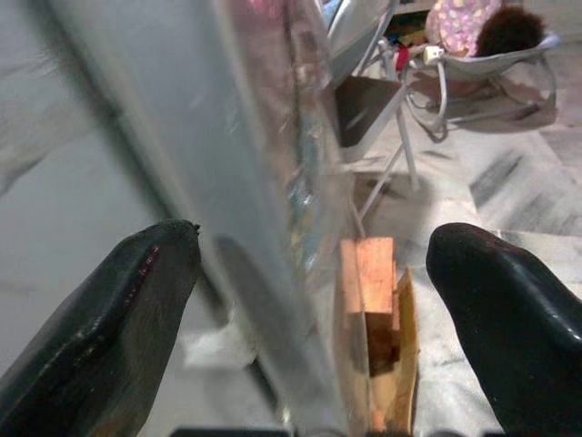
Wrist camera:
(1) Pixel (386, 354) closer than pixel (484, 40)?
Solution: yes
(2) Could you check if pixel (409, 354) is closer to the camera than 43 inches?
Solution: yes
(3) Distance of pixel (82, 307) relative to pixel (409, 354)?
Solution: 32.9 inches
(4) checking depth order, pixel (404, 404) or pixel (453, 279) nearer the camera?
Solution: pixel (453, 279)
(5) What distance is pixel (491, 287) from the camera at?
Solution: 3.0 inches
(6) Distance from pixel (404, 404) to pixel (453, 279)?
Solution: 29.5 inches
(7) Report the depth value at pixel (82, 307).
Solution: 2.4 inches
